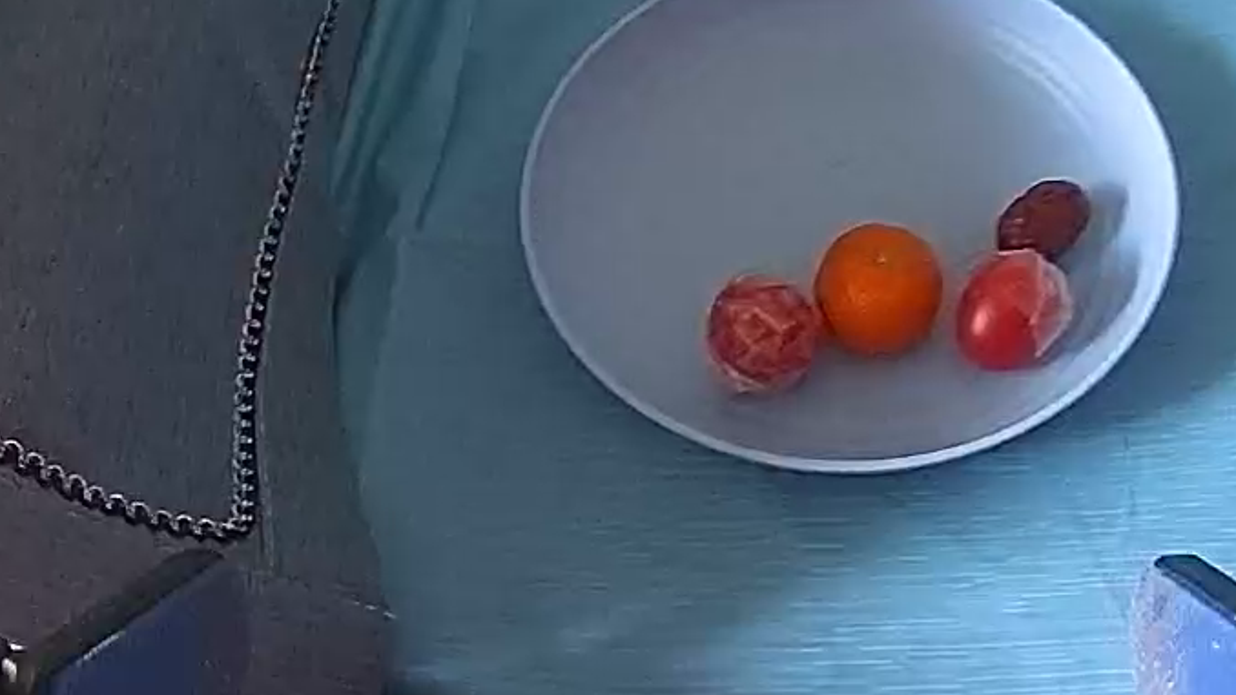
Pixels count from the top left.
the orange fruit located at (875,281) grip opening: 37 mm
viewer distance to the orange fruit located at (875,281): 376 mm
